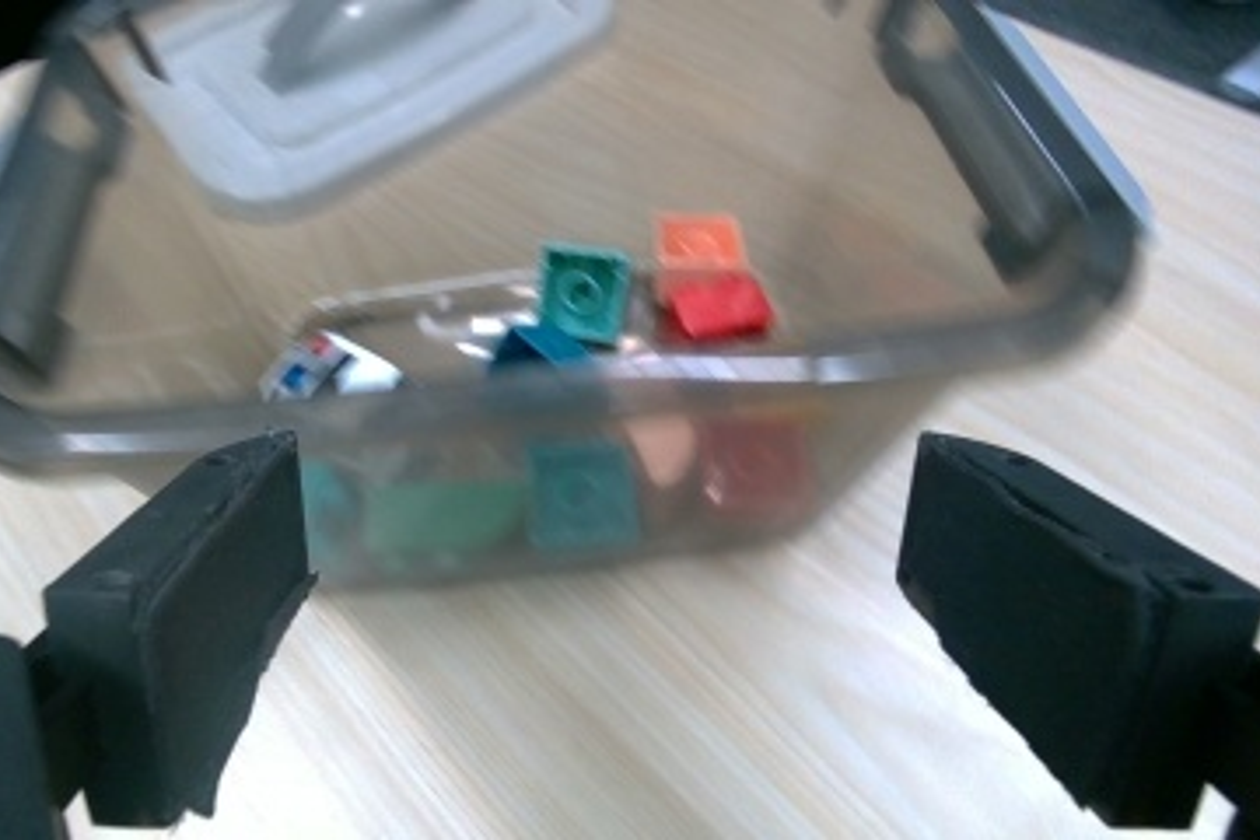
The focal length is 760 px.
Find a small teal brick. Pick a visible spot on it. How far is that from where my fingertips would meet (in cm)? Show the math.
Where the fingertips would meet: at (597, 463), depth: about 11.2 cm
Small teal brick: at (582, 271), depth: about 28.1 cm
Ahead = object depth - fingertip depth = 28.1 - 11.2 = 16.9 cm
Right of the fingertips: about 0.8 cm
Down from the fingertips: about -6.1 cm
Distance = sqrt(ahead^2 + right^2 + down^2) = sqrt(16.9^2 + 0.8^2 + (-6.1)^2) = 18.0 cm
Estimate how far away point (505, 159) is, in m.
0.356
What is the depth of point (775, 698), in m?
0.226
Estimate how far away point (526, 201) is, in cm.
34.1
